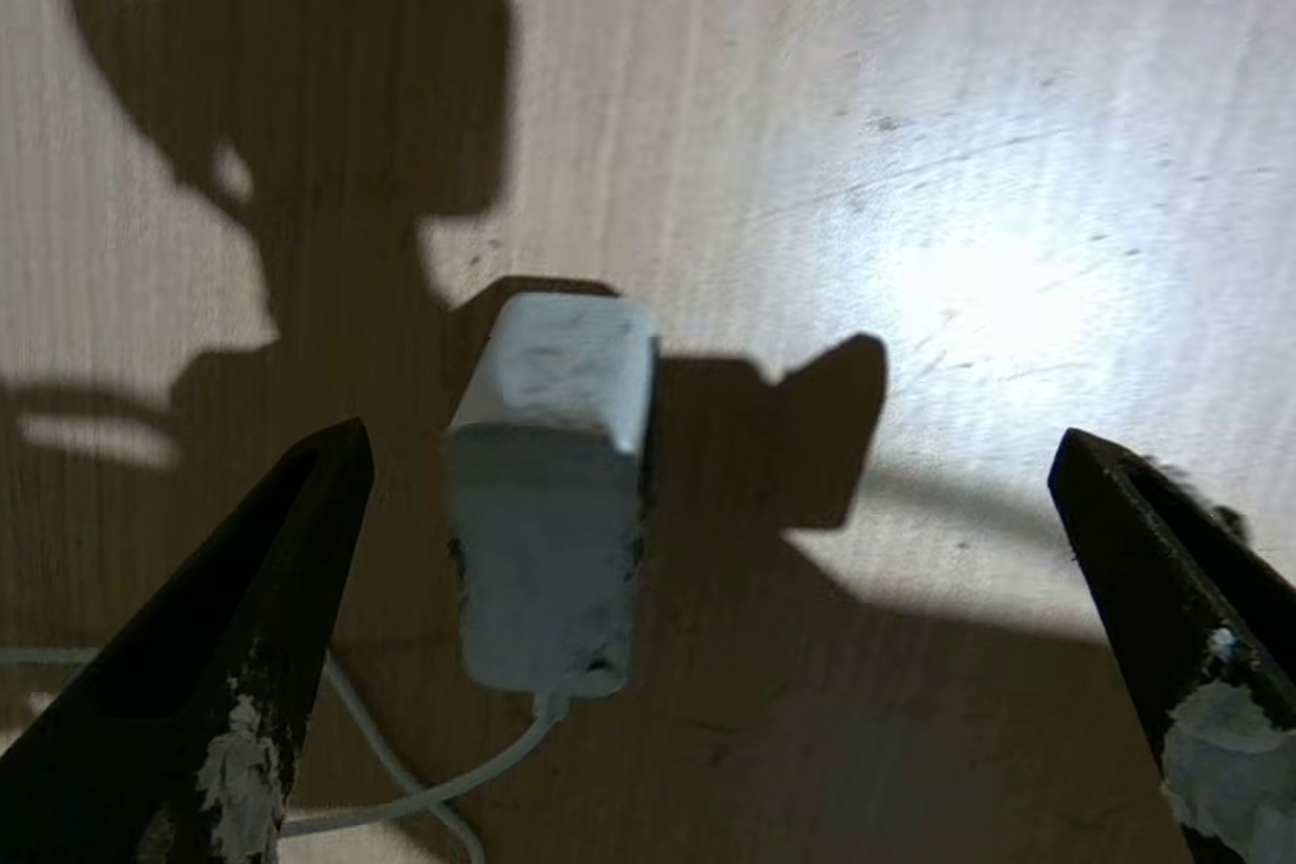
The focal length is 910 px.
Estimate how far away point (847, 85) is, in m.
0.17
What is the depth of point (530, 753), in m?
0.22
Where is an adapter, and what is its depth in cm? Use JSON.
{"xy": [552, 495], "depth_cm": 13.5}
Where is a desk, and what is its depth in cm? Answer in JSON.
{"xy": [1135, 189], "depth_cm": 17.4}
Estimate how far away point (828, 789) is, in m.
0.22
